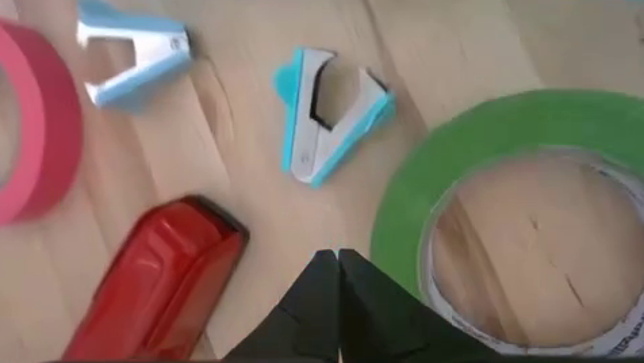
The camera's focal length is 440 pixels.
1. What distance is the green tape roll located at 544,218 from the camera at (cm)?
17.3 centimetres
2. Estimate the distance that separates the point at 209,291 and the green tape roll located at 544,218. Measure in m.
0.148 metres
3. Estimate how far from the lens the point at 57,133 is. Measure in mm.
225 millimetres
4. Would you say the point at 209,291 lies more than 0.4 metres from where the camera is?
nope
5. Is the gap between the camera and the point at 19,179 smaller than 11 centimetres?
nope
